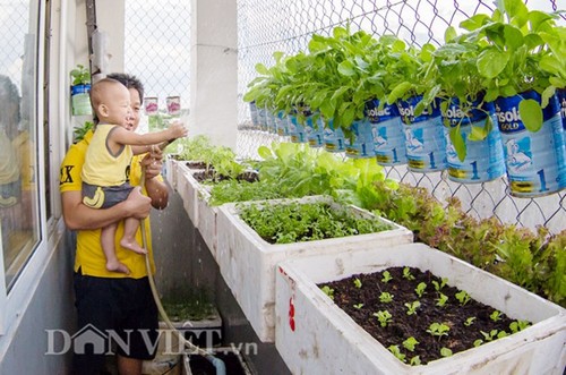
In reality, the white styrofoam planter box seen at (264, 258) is 0.45 m wide.
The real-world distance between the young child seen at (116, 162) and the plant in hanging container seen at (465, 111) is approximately 1.45 m.
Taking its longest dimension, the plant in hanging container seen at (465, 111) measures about 0.31 m.
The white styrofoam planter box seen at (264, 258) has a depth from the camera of 1.56 m.
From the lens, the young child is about 2.47 m away.
